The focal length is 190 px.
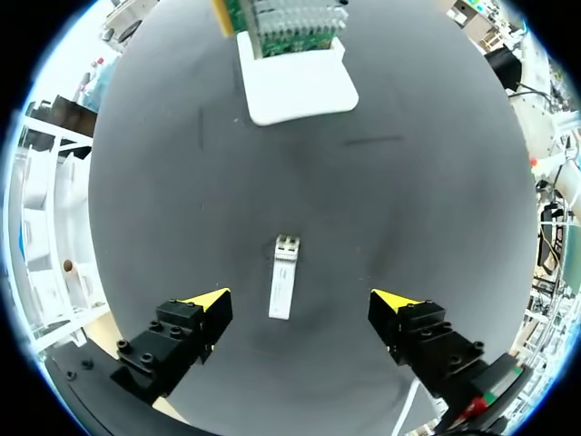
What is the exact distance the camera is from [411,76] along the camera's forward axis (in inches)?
4.81

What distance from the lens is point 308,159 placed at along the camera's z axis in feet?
0.409

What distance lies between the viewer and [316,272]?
0.127 metres

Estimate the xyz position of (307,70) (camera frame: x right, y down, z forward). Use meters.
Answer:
(0.006, -0.122, 0.118)

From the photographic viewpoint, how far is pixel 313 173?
125 millimetres

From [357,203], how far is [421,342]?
0.096 meters

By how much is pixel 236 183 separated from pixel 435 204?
0.154 meters

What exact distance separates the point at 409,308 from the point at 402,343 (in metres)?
0.018

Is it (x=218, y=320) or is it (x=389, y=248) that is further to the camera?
(x=389, y=248)

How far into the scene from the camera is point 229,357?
128 mm

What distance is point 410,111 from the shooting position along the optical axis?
0.124m

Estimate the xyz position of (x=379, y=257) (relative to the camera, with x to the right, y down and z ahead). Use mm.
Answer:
(57, 25, 128)

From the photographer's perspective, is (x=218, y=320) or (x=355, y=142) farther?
(x=355, y=142)

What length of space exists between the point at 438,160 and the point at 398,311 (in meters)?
0.129

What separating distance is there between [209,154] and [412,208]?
15.7 cm

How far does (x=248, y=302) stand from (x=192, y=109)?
0.530 feet

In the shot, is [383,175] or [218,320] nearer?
[218,320]

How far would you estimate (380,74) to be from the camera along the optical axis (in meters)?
0.122

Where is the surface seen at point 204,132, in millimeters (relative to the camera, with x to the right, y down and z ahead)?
(-73, -69, 122)

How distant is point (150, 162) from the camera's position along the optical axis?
122 mm

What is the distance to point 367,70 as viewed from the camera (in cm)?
12.2
